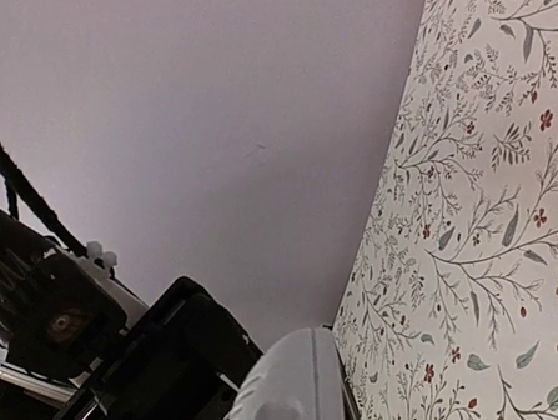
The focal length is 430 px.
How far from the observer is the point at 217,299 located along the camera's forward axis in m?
0.772

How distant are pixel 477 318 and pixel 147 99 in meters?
0.610

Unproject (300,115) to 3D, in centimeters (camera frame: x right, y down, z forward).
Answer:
(3.6, -16.0, 71.6)

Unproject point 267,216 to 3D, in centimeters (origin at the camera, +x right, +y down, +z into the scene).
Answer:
(-2.0, 1.2, 74.6)

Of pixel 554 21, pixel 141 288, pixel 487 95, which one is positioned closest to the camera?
pixel 554 21

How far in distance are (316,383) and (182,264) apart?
0.721 meters

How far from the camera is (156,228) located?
0.740 meters

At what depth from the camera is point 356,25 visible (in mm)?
691

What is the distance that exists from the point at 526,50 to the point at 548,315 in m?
0.234

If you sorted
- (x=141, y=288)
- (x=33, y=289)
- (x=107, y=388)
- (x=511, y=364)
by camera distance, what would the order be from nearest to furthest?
1. (x=33, y=289)
2. (x=107, y=388)
3. (x=511, y=364)
4. (x=141, y=288)

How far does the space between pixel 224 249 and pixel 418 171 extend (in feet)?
1.232

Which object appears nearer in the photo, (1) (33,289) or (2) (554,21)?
(1) (33,289)

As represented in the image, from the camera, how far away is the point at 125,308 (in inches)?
8.46

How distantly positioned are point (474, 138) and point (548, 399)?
267 millimetres

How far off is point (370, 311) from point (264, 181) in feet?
0.951

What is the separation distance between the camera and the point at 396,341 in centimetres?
46.2

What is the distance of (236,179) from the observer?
2.398 ft

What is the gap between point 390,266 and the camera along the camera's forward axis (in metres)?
0.545

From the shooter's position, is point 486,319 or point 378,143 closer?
point 486,319

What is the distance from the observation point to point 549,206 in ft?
0.863

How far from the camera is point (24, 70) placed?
0.668 m

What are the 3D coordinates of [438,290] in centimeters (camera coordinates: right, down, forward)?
(16.0, 7.9, 40.1)
